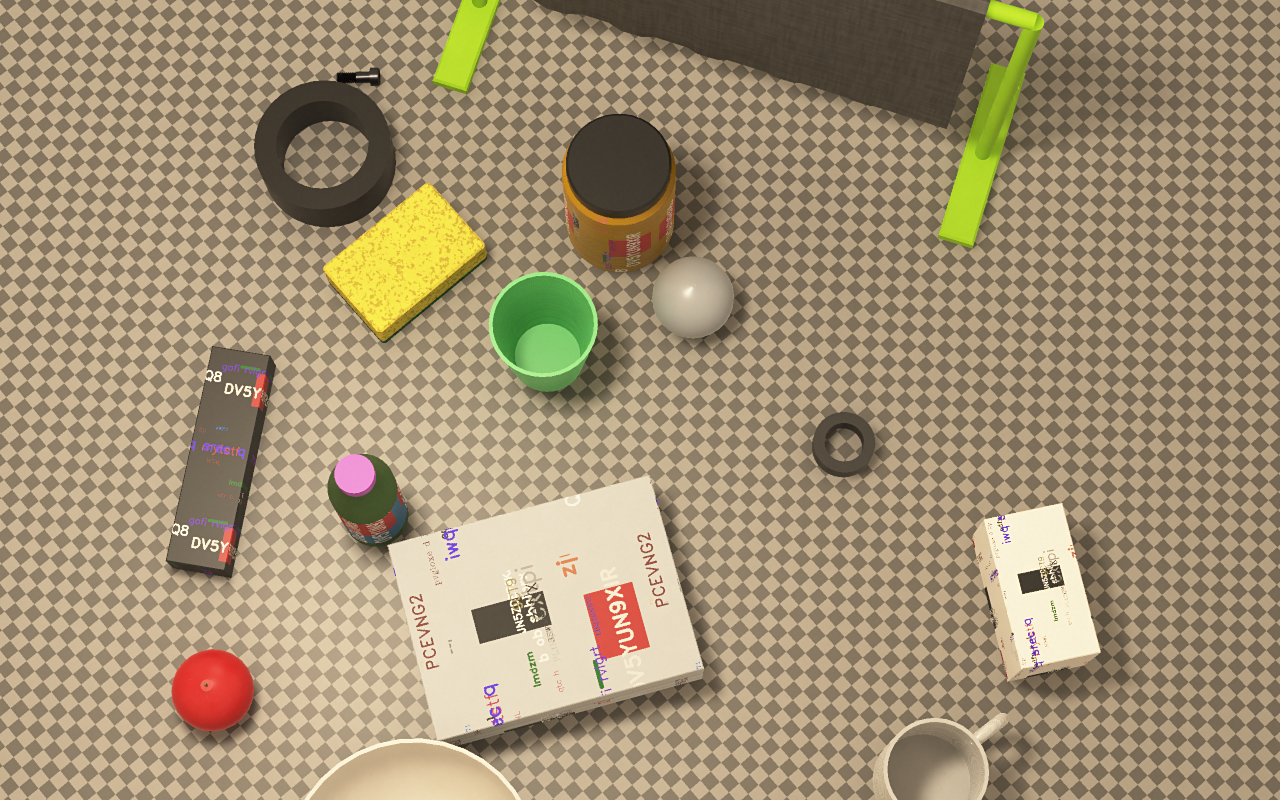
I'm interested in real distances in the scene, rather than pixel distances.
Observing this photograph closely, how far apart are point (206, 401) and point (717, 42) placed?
502mm

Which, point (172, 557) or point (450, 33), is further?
point (450, 33)

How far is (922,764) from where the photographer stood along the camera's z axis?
1963 millimetres

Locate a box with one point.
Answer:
(1035,592)

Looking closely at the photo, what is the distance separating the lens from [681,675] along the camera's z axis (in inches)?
75.87

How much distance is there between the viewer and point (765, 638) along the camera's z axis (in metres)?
1.991

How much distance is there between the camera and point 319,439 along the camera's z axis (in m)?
2.030

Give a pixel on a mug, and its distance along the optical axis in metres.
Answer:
(935, 761), 1.964 metres

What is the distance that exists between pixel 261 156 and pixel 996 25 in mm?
631

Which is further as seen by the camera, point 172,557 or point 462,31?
point 462,31

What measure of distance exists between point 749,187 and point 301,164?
377mm

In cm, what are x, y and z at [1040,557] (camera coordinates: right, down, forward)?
(31.1, 12.2, 193.1)

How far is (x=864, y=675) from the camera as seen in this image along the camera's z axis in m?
1.984

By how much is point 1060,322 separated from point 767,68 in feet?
1.055

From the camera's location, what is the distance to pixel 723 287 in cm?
200.3

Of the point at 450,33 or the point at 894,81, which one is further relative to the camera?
the point at 450,33

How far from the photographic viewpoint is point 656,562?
6.377 feet

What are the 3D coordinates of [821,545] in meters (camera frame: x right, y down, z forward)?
(0.147, 0.118, 2.009)

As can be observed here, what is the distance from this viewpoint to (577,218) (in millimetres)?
1965
